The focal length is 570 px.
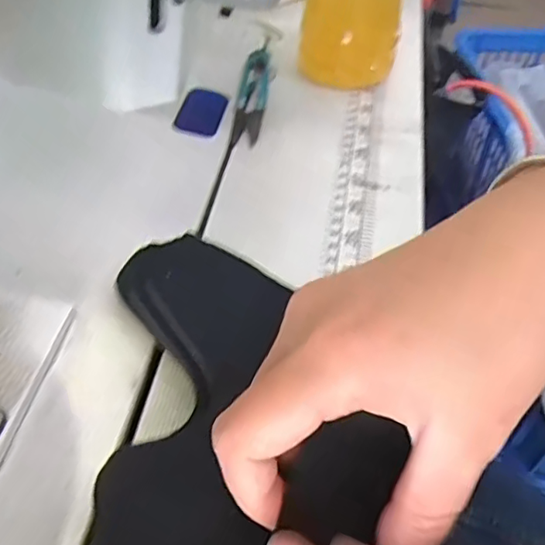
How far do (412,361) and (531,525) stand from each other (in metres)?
0.28

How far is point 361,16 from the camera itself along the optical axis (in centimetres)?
37.0

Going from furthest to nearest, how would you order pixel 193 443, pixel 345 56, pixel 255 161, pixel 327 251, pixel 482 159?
pixel 482 159 > pixel 345 56 > pixel 255 161 > pixel 327 251 > pixel 193 443

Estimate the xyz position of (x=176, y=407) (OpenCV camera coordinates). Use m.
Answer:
(-0.038, 0.054, 0.227)

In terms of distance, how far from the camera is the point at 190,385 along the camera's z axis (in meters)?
0.23

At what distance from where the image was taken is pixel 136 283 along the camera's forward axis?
250 mm

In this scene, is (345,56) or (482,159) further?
(482,159)

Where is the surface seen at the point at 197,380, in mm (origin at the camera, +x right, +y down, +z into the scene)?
(-30, 44, 229)

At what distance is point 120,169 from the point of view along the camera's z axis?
0.34m

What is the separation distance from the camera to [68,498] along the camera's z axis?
8.22 inches

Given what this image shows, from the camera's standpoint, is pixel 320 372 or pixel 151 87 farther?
pixel 151 87

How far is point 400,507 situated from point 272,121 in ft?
0.87

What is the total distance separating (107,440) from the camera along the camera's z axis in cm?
22.4

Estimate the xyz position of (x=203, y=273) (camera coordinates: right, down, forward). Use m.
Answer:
(-0.030, 0.001, 0.249)

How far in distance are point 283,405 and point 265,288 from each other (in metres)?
0.10

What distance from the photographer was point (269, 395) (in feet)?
0.51

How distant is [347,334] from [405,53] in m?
0.33

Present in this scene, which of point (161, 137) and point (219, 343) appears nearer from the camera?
point (219, 343)

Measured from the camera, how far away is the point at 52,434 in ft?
0.73

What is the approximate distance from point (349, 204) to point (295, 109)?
0.307 ft

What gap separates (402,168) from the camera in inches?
13.40

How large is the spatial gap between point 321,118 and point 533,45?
71.3 cm

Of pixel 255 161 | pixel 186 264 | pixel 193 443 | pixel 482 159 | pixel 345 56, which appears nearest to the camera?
pixel 193 443
